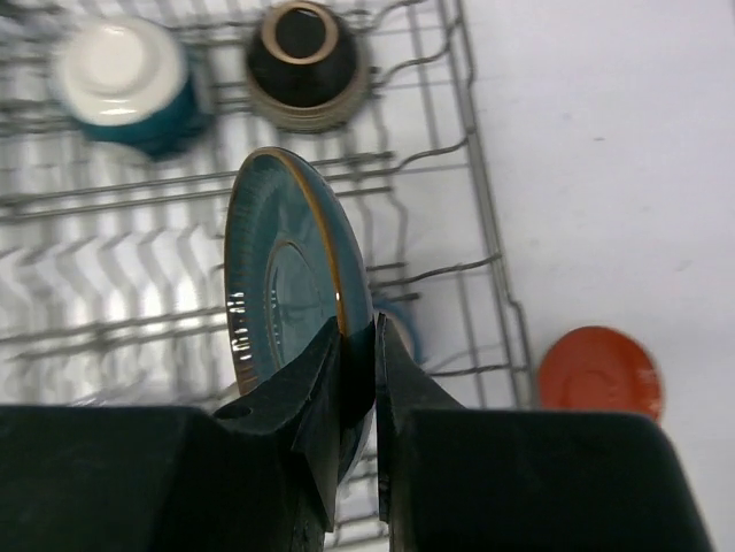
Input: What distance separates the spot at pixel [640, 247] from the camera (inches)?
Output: Close to 16.9 in.
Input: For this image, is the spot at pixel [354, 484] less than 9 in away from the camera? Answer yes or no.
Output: no
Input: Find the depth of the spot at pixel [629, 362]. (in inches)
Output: 15.8 in or so.
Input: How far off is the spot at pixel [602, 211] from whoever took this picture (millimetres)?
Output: The camera is 432 mm from the spot at pixel [602, 211].
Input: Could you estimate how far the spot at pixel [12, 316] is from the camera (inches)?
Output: Roughly 15.1 in from the viewpoint.
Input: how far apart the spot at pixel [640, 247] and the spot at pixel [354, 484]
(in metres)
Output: Estimated: 0.343 m.
